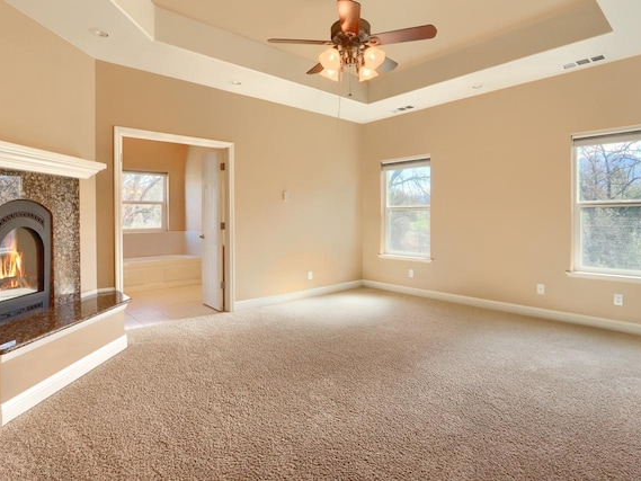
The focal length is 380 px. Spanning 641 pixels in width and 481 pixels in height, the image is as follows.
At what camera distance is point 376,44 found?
2.89 m

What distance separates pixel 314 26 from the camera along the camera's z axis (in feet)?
12.0

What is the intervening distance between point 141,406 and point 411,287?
4177mm

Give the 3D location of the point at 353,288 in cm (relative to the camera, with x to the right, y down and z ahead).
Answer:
(54, 80, 622)

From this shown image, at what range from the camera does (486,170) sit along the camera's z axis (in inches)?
190

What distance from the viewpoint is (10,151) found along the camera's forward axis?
2516 millimetres

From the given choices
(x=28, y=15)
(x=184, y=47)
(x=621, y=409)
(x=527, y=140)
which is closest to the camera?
(x=621, y=409)

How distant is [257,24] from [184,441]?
140 inches

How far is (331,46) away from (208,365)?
276 centimetres

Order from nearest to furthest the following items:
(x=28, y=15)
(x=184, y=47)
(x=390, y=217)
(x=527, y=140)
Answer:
(x=28, y=15) < (x=184, y=47) < (x=527, y=140) < (x=390, y=217)

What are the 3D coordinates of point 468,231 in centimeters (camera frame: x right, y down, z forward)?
(197, -12, 505)

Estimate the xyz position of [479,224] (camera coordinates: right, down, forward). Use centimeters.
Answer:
(208, -21, 494)

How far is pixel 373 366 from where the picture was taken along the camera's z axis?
3.04m

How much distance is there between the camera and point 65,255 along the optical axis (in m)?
3.23

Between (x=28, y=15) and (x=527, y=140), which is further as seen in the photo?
(x=527, y=140)

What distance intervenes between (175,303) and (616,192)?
5.52 meters

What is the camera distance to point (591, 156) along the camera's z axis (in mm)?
4072

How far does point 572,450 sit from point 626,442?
34 centimetres

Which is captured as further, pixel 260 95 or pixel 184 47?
pixel 260 95

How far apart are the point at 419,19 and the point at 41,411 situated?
4.31m

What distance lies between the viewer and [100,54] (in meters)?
3.56

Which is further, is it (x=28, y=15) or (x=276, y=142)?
(x=276, y=142)

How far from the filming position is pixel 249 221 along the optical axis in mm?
4915
